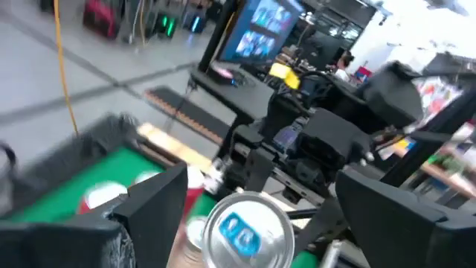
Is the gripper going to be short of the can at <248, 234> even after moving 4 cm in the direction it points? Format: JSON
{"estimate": false}
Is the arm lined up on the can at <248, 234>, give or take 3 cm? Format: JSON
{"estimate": false}
